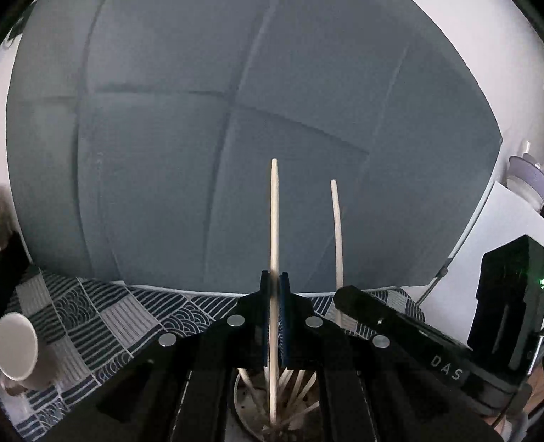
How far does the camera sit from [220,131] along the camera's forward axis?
0.23 meters

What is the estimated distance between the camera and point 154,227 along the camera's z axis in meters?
0.27

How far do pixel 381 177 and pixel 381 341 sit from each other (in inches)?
12.42

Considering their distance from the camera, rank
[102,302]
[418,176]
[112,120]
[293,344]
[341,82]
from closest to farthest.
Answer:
[293,344], [112,120], [341,82], [102,302], [418,176]

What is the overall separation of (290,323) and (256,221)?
233 millimetres

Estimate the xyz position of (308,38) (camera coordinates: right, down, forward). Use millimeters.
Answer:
(43, -217, 188)

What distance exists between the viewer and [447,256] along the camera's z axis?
0.59m

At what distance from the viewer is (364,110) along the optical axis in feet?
0.83

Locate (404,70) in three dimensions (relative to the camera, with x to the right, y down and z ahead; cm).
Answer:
(20.3, -23.2, 22.7)

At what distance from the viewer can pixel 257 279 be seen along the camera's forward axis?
0.38 metres

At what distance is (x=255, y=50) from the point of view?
0.611 feet

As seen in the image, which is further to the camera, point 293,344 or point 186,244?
point 186,244

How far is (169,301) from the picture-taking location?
331 mm

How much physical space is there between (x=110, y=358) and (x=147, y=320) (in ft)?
0.32

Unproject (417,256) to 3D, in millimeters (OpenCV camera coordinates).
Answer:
(403, 98, 502)

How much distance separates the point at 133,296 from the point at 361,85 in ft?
1.57

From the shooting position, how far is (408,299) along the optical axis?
0.54 meters

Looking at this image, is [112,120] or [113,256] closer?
[112,120]

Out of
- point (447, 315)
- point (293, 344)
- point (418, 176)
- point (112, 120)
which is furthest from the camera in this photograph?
point (447, 315)

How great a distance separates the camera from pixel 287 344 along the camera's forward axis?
2.85 inches

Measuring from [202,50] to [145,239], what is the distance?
0.855ft

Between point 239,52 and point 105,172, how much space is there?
215mm

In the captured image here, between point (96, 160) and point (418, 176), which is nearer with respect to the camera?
point (96, 160)
